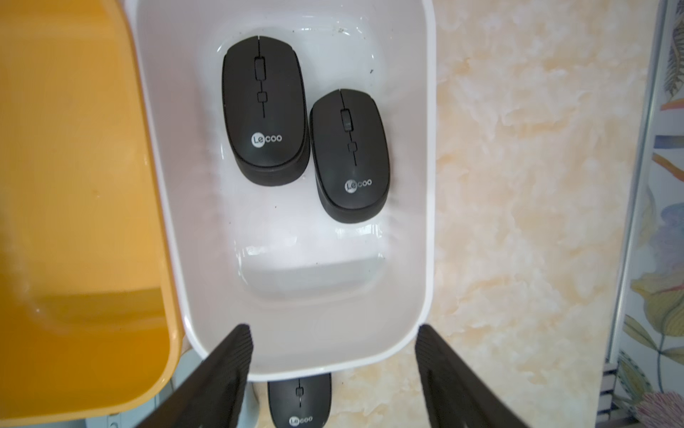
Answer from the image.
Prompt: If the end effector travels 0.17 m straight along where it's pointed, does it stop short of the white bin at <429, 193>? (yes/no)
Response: No

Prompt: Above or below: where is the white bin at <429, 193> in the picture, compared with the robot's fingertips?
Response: The white bin at <429, 193> appears above the robot's fingertips in the picture.

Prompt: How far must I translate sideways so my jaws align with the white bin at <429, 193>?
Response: It comes to 5.9 cm right.

